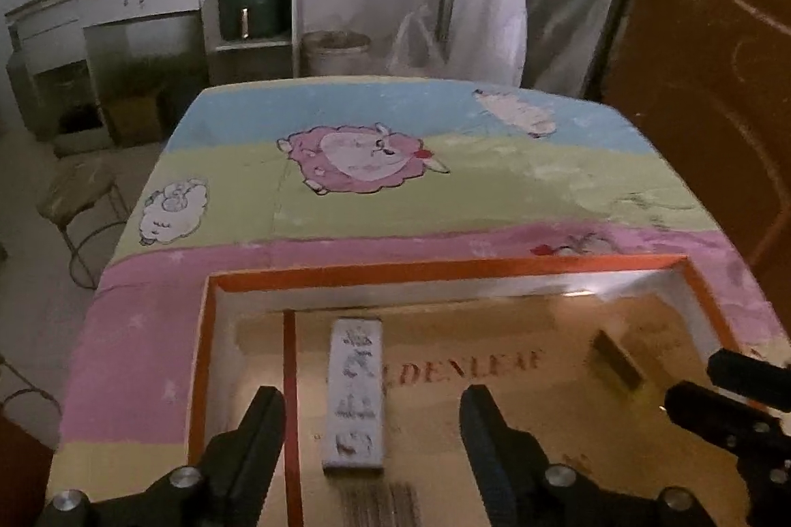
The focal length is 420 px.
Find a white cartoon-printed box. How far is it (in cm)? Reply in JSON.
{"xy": [355, 377], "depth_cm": 18.6}
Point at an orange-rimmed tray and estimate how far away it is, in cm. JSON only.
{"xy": [449, 271], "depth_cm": 21.5}
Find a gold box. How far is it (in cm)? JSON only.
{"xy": [620, 367], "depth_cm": 19.7}
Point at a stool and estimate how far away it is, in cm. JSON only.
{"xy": [81, 193], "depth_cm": 88.8}
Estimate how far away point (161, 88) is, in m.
1.416
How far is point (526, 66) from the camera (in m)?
1.341
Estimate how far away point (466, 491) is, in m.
0.164
